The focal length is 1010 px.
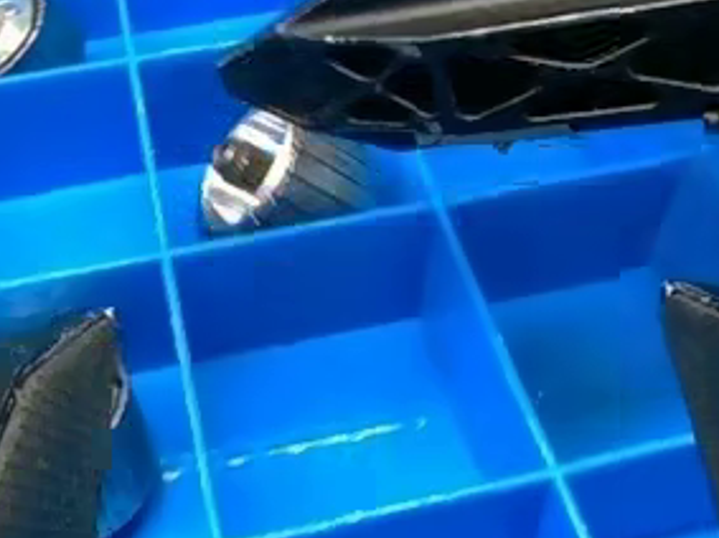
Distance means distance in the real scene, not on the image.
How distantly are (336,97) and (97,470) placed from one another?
0.281 ft

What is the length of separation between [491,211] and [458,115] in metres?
0.04

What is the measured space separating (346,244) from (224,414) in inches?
1.67

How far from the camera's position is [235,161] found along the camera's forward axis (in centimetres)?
21.2

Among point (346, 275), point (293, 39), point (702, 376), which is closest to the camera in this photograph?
point (702, 376)

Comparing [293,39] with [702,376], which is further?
[293,39]

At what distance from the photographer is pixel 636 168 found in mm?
200

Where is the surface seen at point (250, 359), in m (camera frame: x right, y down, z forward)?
(-0.023, 0.019, 0.211)

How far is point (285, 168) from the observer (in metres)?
0.21

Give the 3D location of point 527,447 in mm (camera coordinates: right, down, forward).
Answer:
(28, 30, 172)

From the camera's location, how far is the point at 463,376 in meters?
0.20

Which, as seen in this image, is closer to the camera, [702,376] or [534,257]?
[702,376]

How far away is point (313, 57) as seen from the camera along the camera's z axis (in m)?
0.16

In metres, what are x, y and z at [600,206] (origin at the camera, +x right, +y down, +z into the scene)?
(0.048, -0.013, 0.205)

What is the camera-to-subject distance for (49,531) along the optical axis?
3.21 inches

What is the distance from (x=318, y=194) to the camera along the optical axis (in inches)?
8.25

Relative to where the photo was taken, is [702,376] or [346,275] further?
[346,275]

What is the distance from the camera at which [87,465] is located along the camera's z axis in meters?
0.09

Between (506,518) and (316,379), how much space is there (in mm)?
56

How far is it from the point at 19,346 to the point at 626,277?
158mm

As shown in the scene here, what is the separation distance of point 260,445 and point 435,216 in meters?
0.06

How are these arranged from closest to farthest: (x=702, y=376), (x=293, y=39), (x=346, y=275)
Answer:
(x=702, y=376)
(x=293, y=39)
(x=346, y=275)

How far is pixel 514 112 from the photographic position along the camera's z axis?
0.15 m
